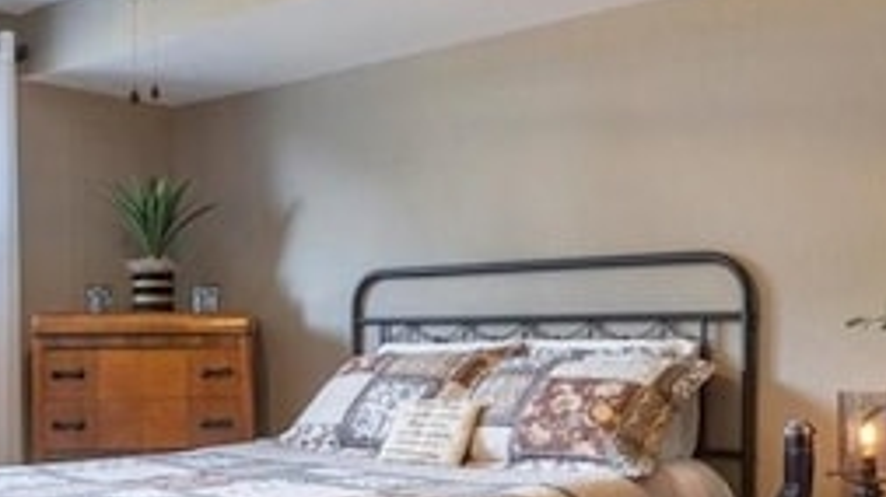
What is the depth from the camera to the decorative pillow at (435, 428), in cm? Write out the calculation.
Edge pixels: (384, 433), (474, 433)
Actual span across the line of sight ≈ 27.2 cm
Span in pixels = 474 − 384 = 90 px
Focal length ≈ 1090 px
Distance from the camera = focal length × actual span ÷ span in pixels = 1090 × 27.2 ÷ 90 = 329.4 cm
